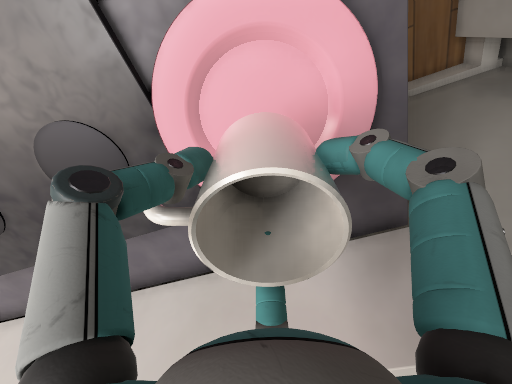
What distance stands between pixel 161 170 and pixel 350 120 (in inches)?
9.69

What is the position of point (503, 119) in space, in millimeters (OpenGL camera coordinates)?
(736, 216, -703)

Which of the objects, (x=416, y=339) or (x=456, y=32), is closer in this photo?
(x=416, y=339)

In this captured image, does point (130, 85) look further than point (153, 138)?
No

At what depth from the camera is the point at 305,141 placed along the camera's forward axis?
0.482ft

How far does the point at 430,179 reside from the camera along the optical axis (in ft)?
0.269

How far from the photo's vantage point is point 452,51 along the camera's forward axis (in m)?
1.032

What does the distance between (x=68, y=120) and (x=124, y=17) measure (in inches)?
5.46

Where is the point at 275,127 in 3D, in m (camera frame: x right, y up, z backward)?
(0.012, 0.040, -0.148)

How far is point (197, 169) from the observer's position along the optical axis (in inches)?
5.21

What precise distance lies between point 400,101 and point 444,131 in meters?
0.639

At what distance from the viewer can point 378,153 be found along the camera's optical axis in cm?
10.9

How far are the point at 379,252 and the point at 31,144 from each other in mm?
502

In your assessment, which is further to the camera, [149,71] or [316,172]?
[149,71]

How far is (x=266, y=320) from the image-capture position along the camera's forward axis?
0.155 m

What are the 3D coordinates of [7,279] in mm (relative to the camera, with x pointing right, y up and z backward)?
(-510, -180, -485)

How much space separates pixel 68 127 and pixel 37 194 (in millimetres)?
139

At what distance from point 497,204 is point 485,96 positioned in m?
0.584

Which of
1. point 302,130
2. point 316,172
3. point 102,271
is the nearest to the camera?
point 102,271

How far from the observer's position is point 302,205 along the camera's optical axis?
0.188m

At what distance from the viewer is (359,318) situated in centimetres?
29.4

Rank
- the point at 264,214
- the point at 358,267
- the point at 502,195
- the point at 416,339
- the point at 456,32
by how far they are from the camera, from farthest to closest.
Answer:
1. the point at 456,32
2. the point at 502,195
3. the point at 358,267
4. the point at 416,339
5. the point at 264,214

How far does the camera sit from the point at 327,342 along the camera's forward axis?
32mm
